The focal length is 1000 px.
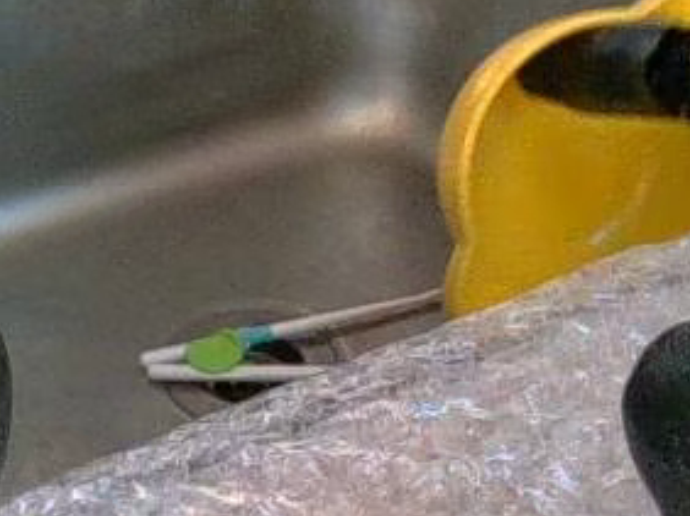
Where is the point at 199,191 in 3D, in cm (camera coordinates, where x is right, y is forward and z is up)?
(-8.1, 55.0, 3.7)

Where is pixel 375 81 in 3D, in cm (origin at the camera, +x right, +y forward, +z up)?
(1.7, 58.6, 10.3)

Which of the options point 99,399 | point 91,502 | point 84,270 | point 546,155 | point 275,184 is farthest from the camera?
point 275,184

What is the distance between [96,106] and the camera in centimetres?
50.7

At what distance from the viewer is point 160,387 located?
442 millimetres

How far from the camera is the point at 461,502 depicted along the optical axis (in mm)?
169

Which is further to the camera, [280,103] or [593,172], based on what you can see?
[280,103]

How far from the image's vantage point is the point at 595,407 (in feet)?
0.620

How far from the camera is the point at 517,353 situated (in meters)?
0.199

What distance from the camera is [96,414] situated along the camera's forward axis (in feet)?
1.395

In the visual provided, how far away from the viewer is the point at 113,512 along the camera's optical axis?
0.162m

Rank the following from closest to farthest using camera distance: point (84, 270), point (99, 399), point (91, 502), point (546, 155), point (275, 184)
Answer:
point (91, 502) → point (546, 155) → point (99, 399) → point (84, 270) → point (275, 184)

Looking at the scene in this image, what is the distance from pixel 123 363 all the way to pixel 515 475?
0.305m

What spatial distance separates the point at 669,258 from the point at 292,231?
1.079ft

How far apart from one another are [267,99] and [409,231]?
112 mm

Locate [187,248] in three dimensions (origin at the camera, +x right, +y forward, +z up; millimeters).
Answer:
(-83, 517, 5)

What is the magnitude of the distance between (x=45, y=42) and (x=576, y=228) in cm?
27.0

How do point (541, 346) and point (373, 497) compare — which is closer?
point (373, 497)

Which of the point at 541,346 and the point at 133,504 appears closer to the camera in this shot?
the point at 133,504

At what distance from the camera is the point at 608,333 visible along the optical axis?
204mm

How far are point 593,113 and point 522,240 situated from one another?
1.90 inches

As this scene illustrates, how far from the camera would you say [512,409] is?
188mm
